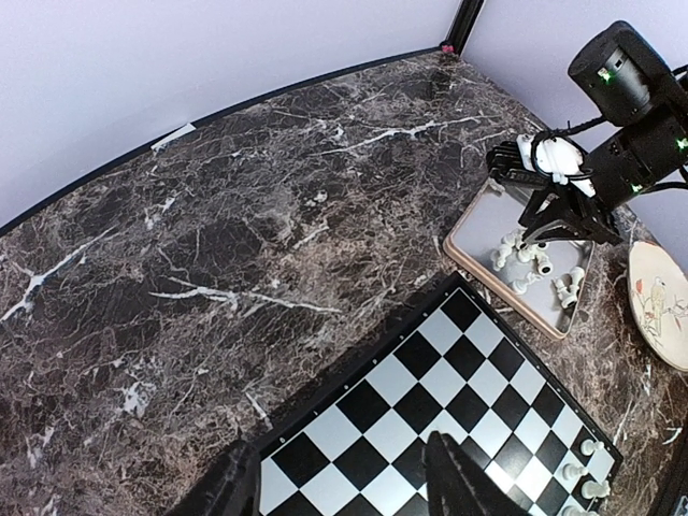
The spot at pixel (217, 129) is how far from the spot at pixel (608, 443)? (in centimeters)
56 cm
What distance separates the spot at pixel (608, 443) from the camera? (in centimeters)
27 cm
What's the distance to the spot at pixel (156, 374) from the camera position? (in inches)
11 in
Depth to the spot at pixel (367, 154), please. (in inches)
17 in
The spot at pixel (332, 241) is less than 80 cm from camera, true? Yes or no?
yes
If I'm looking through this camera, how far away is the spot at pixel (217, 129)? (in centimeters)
41 cm
